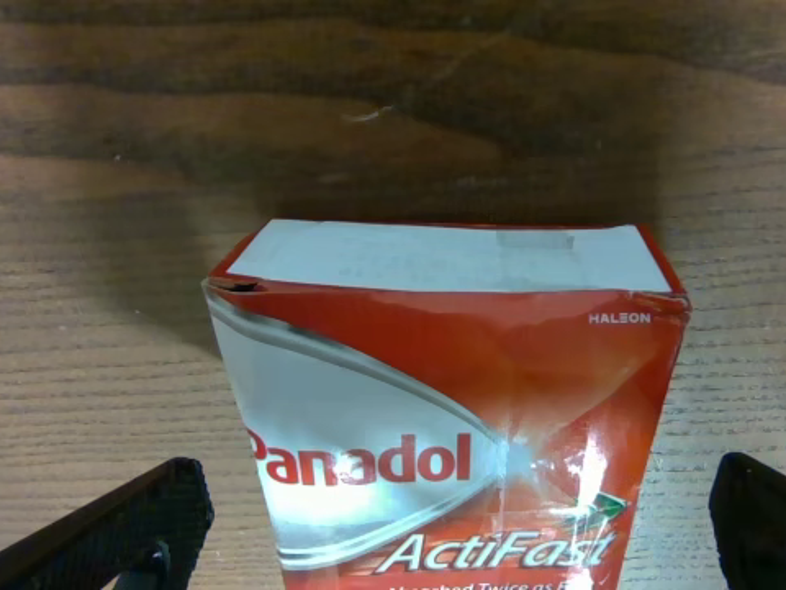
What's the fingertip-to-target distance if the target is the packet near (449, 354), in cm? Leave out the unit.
3.2
